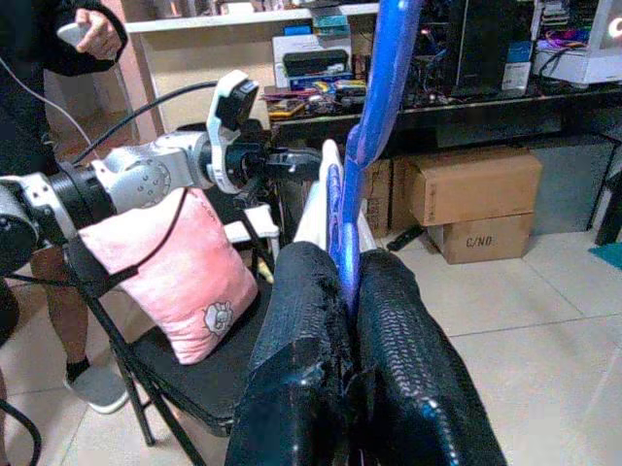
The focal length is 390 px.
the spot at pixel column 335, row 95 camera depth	1364 millimeters
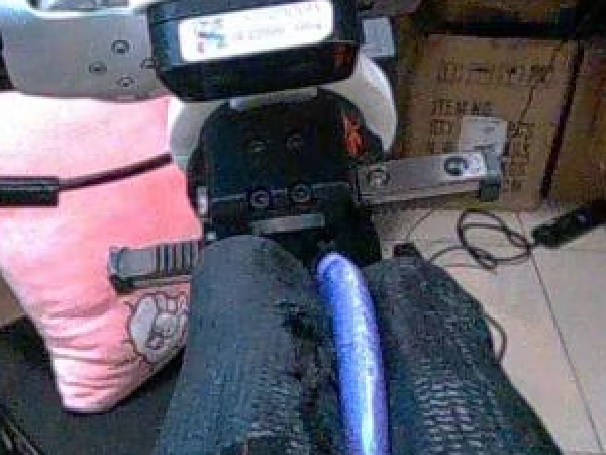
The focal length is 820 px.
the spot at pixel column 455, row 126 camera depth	1606 millimeters
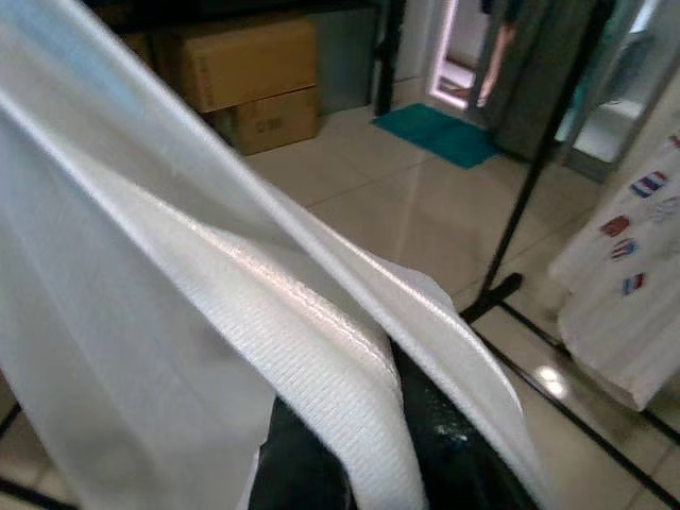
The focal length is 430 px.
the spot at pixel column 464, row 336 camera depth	93 millimeters
